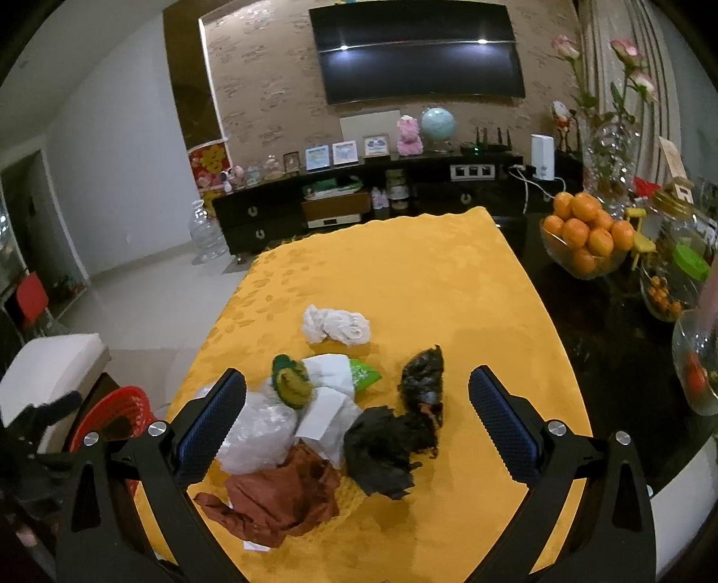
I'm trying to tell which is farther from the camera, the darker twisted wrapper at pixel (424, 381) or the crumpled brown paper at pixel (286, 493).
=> darker twisted wrapper
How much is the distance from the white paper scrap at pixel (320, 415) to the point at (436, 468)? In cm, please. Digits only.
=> 11.1
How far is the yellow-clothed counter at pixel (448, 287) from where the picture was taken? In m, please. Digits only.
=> 0.402
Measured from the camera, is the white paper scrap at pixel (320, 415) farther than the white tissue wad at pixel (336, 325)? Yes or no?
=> no
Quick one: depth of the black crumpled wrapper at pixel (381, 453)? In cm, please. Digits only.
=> 17.9
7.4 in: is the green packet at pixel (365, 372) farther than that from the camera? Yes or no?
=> yes
